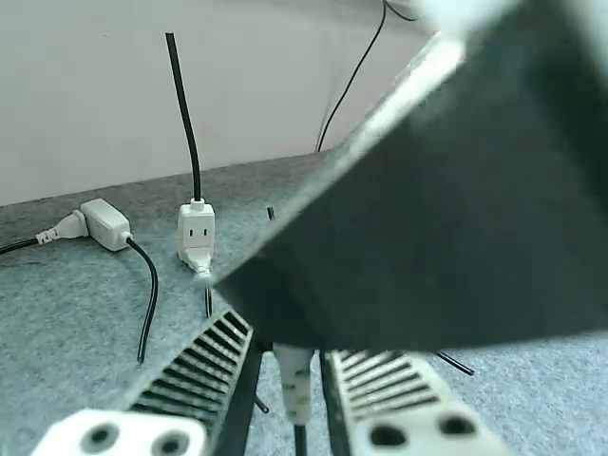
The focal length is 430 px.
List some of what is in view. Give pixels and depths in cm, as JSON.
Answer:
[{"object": "grey worktop", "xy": [75, 313], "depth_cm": 30.3}, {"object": "white held plug", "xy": [294, 386], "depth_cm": 11.6}]

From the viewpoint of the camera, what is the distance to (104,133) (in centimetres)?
44.3

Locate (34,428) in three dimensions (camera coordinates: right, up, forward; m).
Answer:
(-0.142, -0.106, 0.225)

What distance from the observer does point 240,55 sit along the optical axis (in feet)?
1.688

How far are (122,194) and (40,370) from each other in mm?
243

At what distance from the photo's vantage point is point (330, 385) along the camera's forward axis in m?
0.095

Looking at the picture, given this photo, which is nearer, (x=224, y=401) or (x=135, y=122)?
(x=224, y=401)

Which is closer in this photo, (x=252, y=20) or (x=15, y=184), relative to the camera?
(x=15, y=184)

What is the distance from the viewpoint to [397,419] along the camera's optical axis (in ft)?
0.247

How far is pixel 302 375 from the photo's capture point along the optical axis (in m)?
0.115

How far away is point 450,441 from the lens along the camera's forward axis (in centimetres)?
7.0

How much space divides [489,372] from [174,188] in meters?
0.374

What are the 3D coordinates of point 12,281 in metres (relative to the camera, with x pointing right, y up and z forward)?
(-0.215, -0.040, 0.317)

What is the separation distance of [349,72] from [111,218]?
438 mm

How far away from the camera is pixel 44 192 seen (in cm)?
42.6

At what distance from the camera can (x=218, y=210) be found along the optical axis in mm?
476

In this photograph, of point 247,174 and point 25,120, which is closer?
point 25,120

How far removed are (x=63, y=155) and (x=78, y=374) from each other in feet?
0.819
